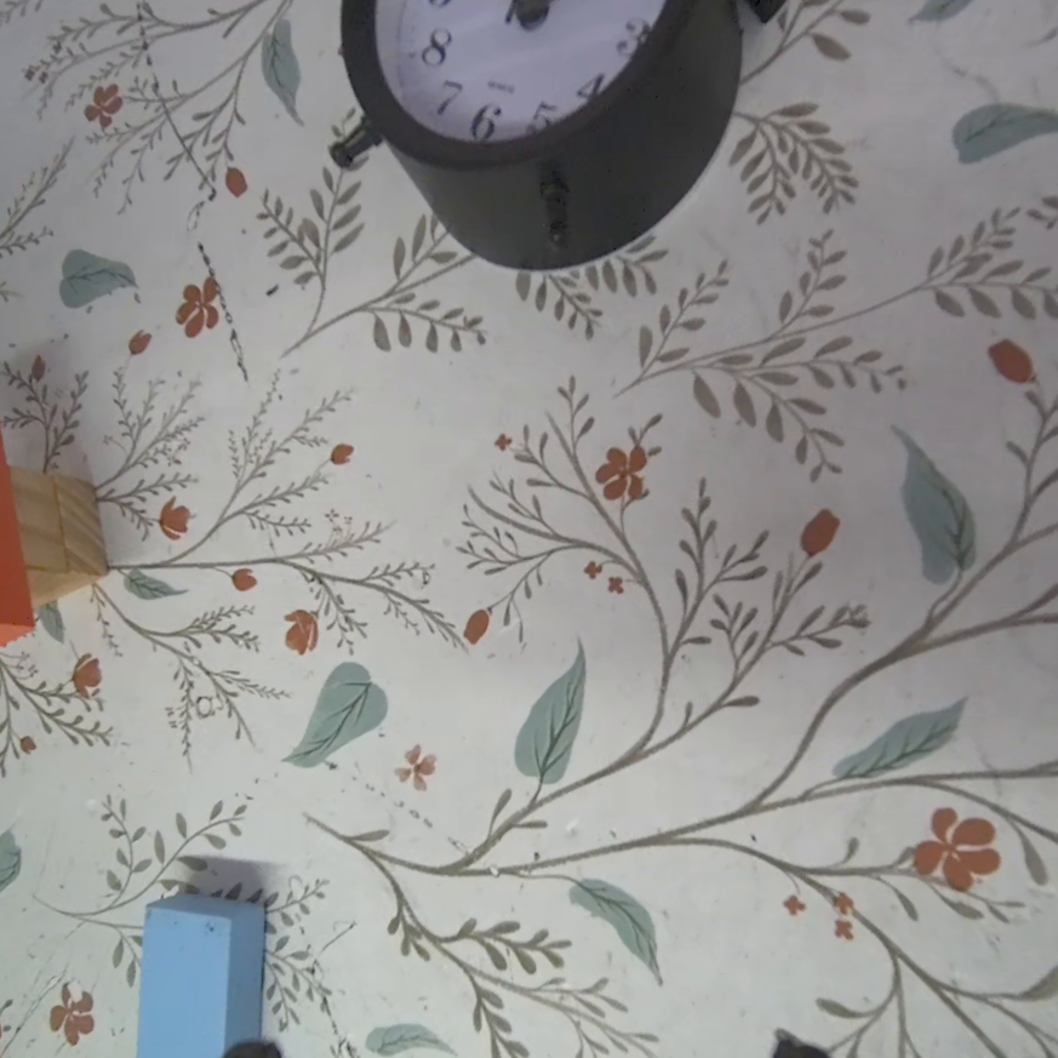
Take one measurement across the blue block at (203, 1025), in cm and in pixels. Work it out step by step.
True size ~ 3.2 cm
Edge pixels: (139, 1022), (260, 1028)
Apparent size = sqrt((260 - 139)**2 + (1028 - 1022)**2) = 121 px
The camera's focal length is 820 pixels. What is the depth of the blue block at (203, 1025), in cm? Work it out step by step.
Depth = focal length * true size / apparent size = 820 * 3.2 / 121 = 21.7 cm
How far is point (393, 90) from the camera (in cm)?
18.4
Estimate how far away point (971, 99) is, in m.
0.179
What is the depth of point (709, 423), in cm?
19.3
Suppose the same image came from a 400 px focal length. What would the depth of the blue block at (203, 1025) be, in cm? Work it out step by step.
Depth = focal length * true size / apparent size = 400 * 3.2 / 121 = 10.6 cm
